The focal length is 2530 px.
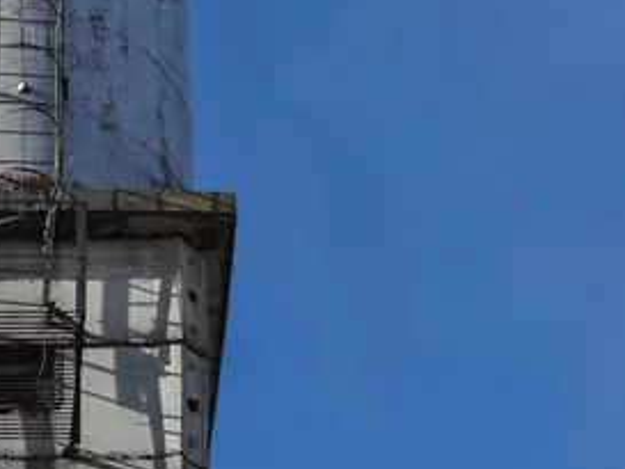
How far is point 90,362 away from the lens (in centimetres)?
2463

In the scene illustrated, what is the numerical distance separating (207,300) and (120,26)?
3.49 m

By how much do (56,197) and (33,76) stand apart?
1821 mm

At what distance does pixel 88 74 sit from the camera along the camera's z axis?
26.7 m

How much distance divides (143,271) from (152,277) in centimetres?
12

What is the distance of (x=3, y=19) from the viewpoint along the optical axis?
26.7 metres

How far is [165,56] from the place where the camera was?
91.5 ft

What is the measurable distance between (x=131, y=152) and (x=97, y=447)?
12.7 ft

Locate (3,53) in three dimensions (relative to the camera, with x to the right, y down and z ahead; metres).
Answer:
(-3.25, -1.90, 26.47)

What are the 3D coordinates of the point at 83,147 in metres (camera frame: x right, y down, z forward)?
(-2.38, -0.90, 26.23)

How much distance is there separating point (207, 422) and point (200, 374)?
1.57 ft

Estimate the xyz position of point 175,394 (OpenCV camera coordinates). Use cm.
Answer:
(-133, 156, 2457)

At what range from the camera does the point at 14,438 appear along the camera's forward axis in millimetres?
24038

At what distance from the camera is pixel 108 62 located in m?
27.0

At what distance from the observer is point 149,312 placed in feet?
82.2

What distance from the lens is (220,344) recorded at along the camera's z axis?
1037 inches

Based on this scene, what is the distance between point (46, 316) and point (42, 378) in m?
0.66

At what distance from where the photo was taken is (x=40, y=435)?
24.1 metres
